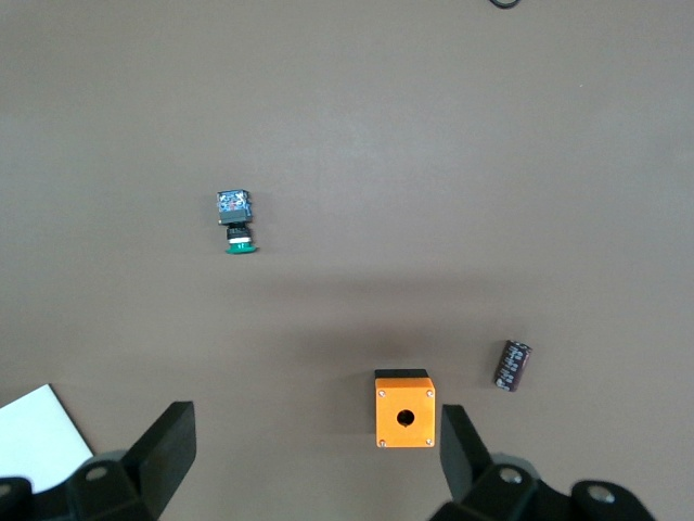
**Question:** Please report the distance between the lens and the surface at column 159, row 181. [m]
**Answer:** 0.544 m

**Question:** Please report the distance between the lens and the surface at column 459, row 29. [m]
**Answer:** 0.515 m

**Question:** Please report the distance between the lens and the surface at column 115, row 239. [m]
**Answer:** 0.555 m

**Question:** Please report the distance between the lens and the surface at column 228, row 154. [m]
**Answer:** 0.538 m

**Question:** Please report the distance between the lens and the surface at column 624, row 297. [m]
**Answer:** 0.554 m

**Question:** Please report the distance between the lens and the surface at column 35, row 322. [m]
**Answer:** 0.571 m

